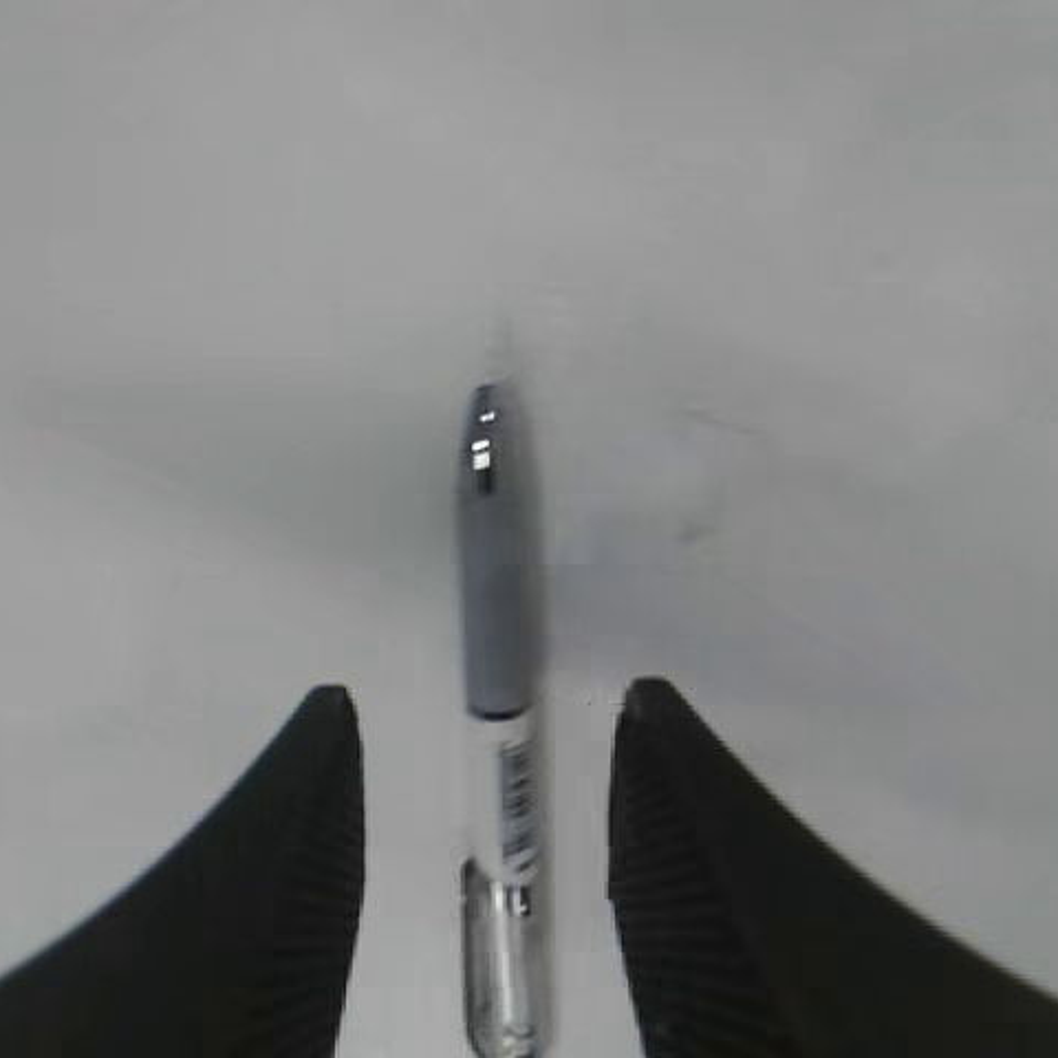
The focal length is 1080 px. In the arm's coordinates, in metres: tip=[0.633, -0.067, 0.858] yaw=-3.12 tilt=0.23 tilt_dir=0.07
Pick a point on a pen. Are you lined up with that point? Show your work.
Pen: pixel (499, 726)
Going straight down, the gripper lands at: (563, 467)
Offset right in the image ≈ -0.008 m
Offset up in the image ≈ -0.045 m
Image right, in the arm's axes = (cos(yaw), sin(yaw)) = (cos(-3.12), sin(-3.12)) = (-1.000, -0.022)
Image up, in the arm's axes = (-sin(yaw), cos(yaw)) = (0.022, -1.000)
Move = offset right * image right + offset up * image up = -0.008 * (-1.000, -0.022) + (-0.045) * (0.022, -1.000) = (0.007, 0.045) m
New position = tip + move = (0.633, -0.067) + (0.007, 0.045) = (0.640, -0.022) m
Length of the move = sqrt(0.007^2 + 0.045^2) = 0.046 m
Lined up (within 0.02 m)? 0.046 >= 0.02, so no
